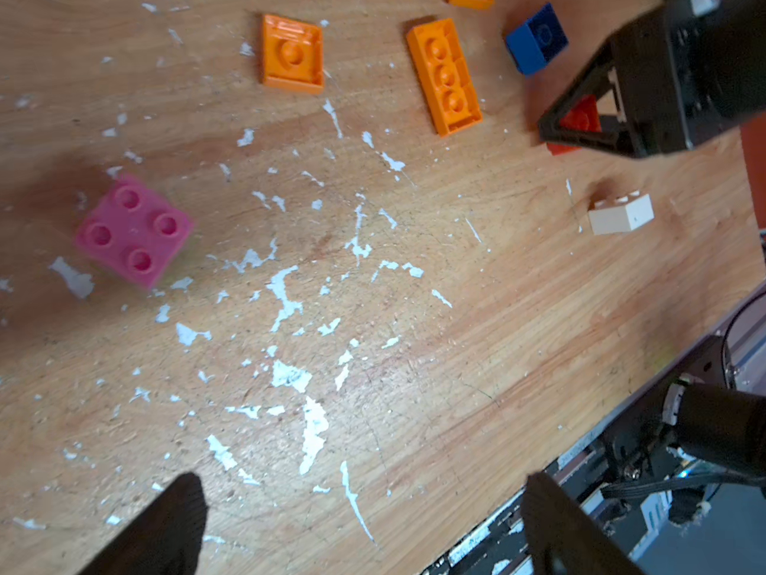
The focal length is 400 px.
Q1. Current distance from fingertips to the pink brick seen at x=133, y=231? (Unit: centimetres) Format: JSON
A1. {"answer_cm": 12.5}

